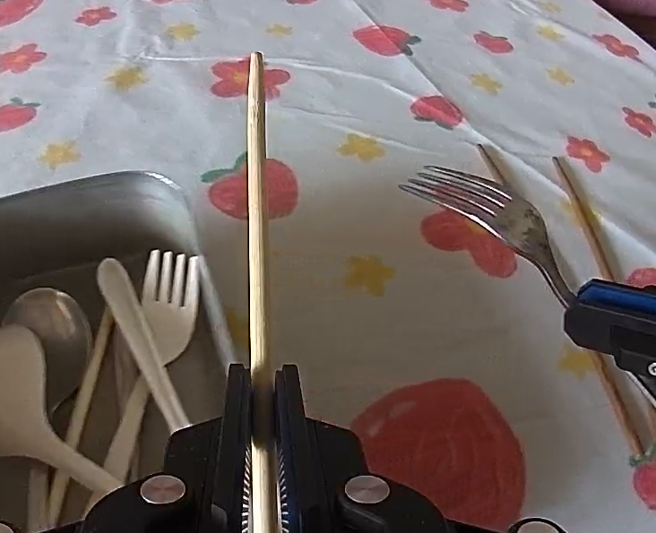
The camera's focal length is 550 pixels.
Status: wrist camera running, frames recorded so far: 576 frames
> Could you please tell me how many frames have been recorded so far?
576 frames.
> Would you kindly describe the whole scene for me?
A table is covered with a white cloth printed with red fruit, red flowers and yellow stars. On the left is a metal tray holding spoons, a white fork and other utensils, while more thin wooden sticks lie on the cloth at the right. Black gripper jaws hold a chopstick upright in the view, and another black gripper at the right holds a metal fork.
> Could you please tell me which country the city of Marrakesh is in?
Marrakesh is in Morocco.
> What's the straight distance from point 66,211 over to the flowered tablecloth seen at 86,66?
Close to 19 cm.
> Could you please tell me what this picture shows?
It shows black gripper jaws holding a wooden chopstick over a patterned tablecloth, with a metal fork held in another black gripper and a metal tray of utensils nearby.
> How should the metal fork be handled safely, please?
Please grip it by the handle and keep the pointed tines away from people.
